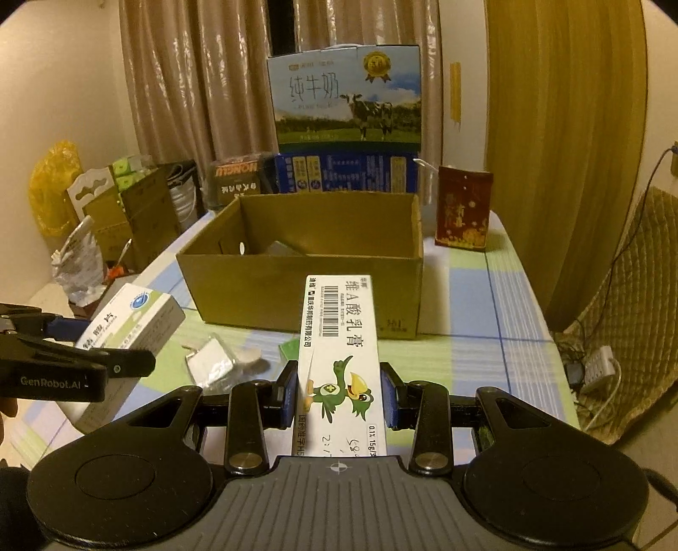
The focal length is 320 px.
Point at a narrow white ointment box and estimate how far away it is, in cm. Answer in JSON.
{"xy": [339, 356], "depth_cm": 13.2}
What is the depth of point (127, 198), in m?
1.037
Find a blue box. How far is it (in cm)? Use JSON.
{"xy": [342, 171], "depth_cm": 56.6}
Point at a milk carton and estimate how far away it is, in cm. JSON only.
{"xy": [348, 98], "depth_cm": 47.1}
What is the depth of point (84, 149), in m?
1.244
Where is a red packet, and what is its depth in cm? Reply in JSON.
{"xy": [465, 207], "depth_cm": 52.4}
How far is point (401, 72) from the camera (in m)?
0.420
